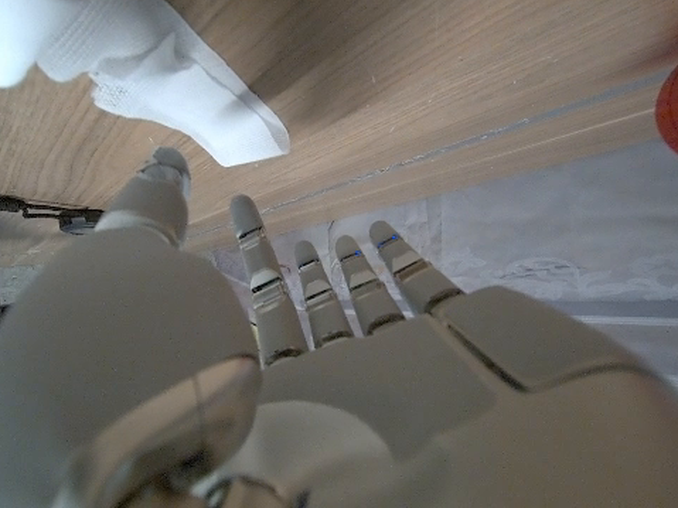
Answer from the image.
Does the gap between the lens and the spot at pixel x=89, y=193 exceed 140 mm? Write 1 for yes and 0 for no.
1
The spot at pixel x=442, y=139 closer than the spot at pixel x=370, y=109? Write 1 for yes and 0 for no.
0
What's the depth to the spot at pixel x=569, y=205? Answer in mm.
524 mm.
